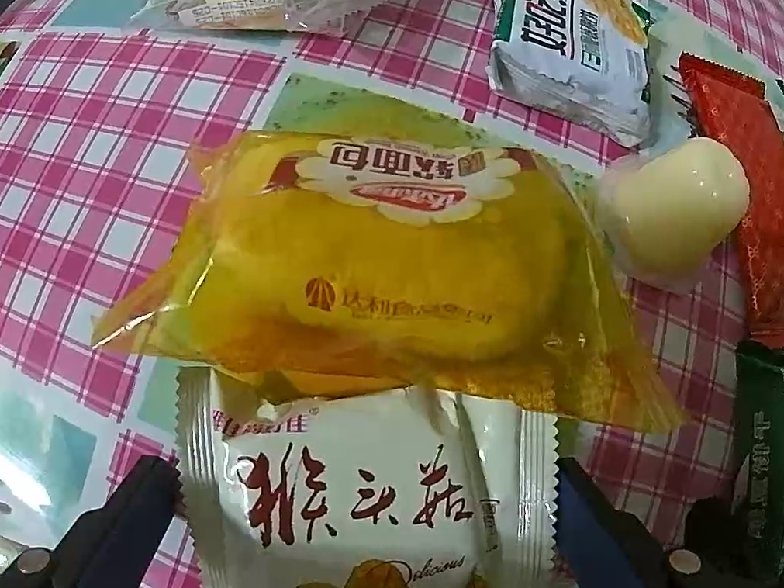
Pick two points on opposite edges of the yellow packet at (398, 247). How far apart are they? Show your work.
True size ≈ 4.9 cm
Endpoints: (387, 387), (408, 141)
Size in pixels = √((408 - 387)² + (387 - 141)²) = 247 px
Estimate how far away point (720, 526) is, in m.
0.10
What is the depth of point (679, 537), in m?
0.11
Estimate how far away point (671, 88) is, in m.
0.14
